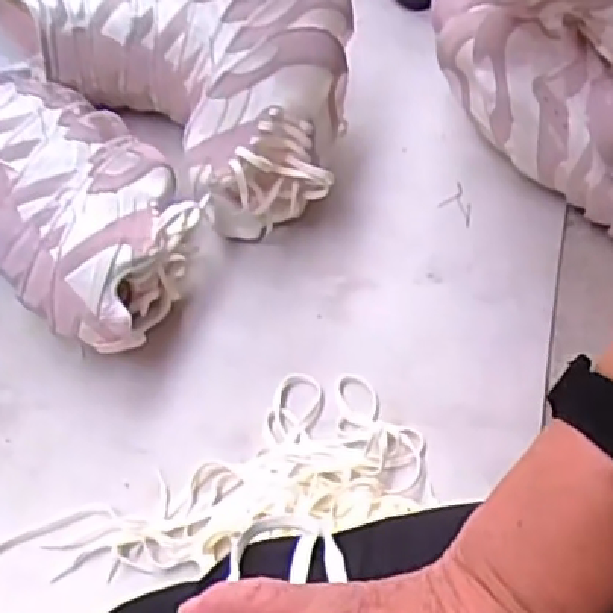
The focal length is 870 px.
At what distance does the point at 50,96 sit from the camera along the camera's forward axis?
923 millimetres

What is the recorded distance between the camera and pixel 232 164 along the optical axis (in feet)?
2.71

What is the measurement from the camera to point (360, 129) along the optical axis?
0.96m

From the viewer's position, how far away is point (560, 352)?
2.738ft

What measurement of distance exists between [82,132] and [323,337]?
12.23 inches

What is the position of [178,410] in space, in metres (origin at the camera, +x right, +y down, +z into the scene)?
(-0.120, 0.098, 0.814)

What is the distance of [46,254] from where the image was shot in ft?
2.62

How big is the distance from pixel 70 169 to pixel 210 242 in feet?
0.51

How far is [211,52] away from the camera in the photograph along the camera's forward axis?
2.900 ft

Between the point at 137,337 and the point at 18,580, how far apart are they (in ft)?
0.77

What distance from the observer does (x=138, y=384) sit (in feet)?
2.73

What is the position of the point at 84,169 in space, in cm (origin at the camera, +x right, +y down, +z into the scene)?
(-21.0, -12.9, 83.2)

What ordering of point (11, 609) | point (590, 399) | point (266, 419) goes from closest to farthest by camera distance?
point (590, 399), point (11, 609), point (266, 419)

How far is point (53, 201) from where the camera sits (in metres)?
0.80

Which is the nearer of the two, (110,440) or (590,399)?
(590,399)

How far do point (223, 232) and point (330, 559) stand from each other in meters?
0.55

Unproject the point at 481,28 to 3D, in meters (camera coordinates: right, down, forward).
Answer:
(0.167, -0.265, 0.836)

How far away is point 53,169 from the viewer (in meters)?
0.82

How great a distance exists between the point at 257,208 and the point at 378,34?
28.1 cm

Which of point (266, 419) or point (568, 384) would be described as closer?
point (568, 384)

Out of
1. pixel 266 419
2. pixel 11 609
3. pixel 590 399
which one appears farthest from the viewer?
pixel 266 419

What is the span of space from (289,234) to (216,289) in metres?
0.10
